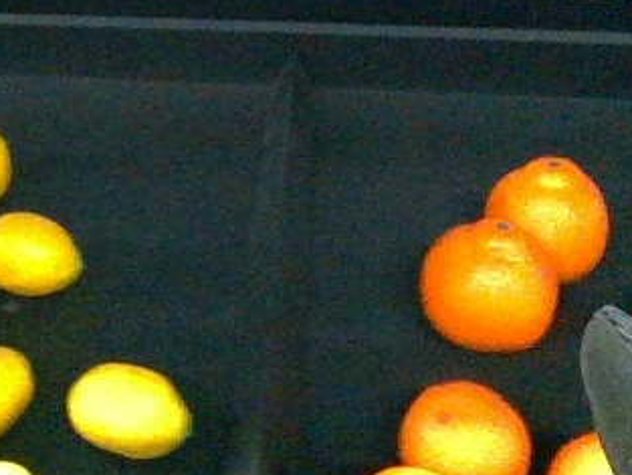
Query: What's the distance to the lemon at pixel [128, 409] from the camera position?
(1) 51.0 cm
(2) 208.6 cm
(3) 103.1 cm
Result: (1) 51.0 cm
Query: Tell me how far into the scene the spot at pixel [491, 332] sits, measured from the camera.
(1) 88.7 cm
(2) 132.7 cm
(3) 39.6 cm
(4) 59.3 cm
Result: (4) 59.3 cm
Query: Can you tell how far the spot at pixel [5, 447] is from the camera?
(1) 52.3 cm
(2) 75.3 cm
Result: (1) 52.3 cm
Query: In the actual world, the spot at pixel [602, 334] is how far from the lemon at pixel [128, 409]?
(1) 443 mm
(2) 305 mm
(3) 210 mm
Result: (1) 443 mm
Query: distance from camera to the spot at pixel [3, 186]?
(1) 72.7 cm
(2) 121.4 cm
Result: (1) 72.7 cm
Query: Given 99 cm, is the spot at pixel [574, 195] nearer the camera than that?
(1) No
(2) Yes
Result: (2) Yes
